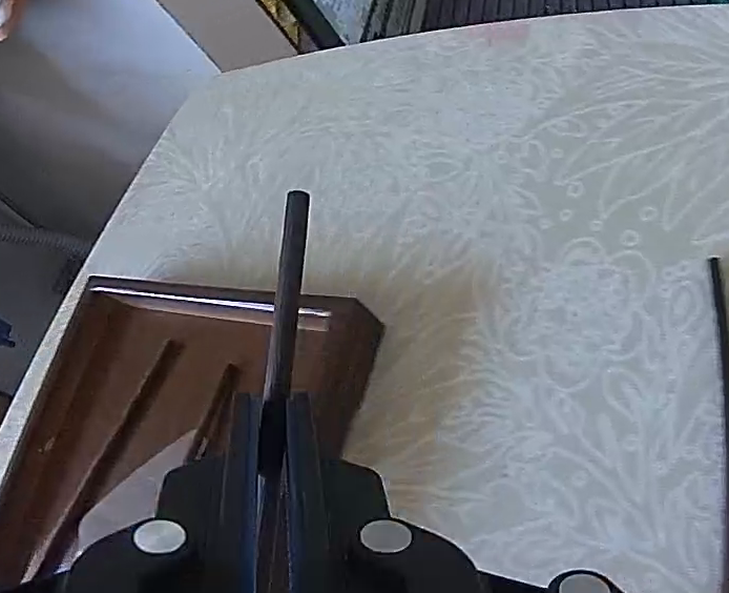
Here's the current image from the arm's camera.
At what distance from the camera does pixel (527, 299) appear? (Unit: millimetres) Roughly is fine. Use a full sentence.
The camera is separated from pixel (527, 299) by 258 mm.
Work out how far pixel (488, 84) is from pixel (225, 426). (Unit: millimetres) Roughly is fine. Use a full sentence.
The actual distance between pixel (488, 84) and pixel (225, 426) is close to 216 mm.
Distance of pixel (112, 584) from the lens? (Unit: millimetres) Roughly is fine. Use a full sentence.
The image puts pixel (112, 584) at a depth of 68 mm.
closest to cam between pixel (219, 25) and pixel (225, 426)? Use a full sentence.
In the depth comparison of pixel (219, 25) and pixel (225, 426), the closer one is pixel (225, 426).
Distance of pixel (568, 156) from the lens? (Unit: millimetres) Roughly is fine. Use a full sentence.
The image puts pixel (568, 156) at a depth of 279 mm.
